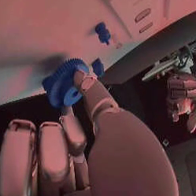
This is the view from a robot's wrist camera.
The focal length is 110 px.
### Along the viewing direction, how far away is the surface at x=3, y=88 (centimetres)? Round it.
The surface at x=3, y=88 appears at a camera distance of 10 cm.

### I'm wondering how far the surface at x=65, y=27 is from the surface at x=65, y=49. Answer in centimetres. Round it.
The estimated distance from the surface at x=65, y=27 to the surface at x=65, y=49 is 3 cm.

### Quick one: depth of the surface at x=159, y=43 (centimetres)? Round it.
The surface at x=159, y=43 appears at a camera distance of 27 cm.

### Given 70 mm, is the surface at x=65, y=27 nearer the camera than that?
nope

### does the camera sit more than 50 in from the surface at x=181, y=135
yep

